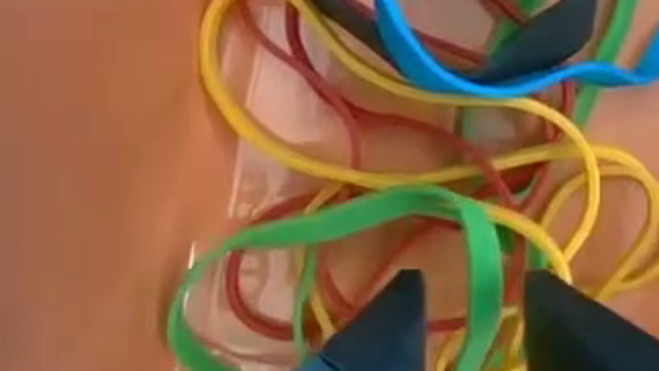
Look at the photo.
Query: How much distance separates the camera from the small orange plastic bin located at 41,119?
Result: 8.6 centimetres.
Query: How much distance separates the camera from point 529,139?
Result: 12.9 centimetres.
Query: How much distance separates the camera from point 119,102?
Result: 10.4 centimetres.
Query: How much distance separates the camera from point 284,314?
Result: 14.0 centimetres.
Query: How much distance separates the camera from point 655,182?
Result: 12.6 centimetres.
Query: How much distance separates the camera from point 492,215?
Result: 11.7 centimetres.
